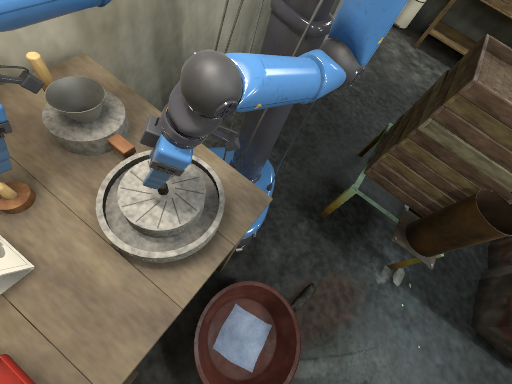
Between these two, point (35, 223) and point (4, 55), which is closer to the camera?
point (35, 223)

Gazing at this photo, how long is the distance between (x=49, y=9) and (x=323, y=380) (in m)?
1.595

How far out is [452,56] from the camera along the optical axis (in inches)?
132.05

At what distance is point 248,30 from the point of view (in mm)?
1388

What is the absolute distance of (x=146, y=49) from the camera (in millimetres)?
914

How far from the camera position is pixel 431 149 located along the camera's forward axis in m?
1.092

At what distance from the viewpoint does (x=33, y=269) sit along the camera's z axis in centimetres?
45.4

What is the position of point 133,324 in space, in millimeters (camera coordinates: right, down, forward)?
(-229, 247, 451)

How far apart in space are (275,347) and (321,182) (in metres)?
1.087

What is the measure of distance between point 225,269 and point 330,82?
3.714ft

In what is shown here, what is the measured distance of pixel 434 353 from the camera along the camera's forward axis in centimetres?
138.4

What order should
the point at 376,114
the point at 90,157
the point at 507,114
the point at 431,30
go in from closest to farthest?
1. the point at 90,157
2. the point at 507,114
3. the point at 376,114
4. the point at 431,30

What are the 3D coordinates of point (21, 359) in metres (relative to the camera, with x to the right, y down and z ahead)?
(-0.383, 0.274, 0.395)

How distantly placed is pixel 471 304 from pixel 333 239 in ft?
3.315

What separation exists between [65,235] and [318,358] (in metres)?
1.276

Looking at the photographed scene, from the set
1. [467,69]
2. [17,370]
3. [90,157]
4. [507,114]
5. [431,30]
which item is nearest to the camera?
[17,370]

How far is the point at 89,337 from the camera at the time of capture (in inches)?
16.84

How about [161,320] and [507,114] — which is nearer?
[161,320]

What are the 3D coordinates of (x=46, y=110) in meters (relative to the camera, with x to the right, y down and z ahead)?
(-0.479, -0.186, 0.552)

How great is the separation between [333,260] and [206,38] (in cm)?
140.5

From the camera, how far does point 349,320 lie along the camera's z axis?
1.358 metres

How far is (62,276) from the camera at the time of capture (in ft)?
1.509
